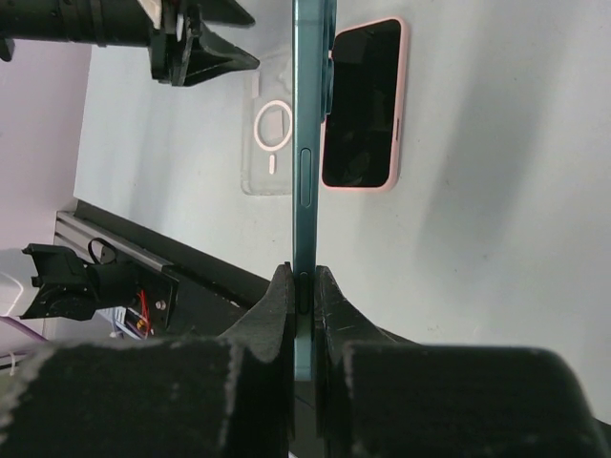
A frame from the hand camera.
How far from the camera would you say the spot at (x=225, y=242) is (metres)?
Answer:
~0.450 m
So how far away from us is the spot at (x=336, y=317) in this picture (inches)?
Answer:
~3.7 in
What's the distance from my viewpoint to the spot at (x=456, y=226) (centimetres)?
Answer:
~29.3 cm
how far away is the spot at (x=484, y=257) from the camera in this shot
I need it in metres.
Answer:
~0.281 m
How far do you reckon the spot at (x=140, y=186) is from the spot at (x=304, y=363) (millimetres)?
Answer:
~513 mm
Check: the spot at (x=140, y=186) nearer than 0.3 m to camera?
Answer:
No
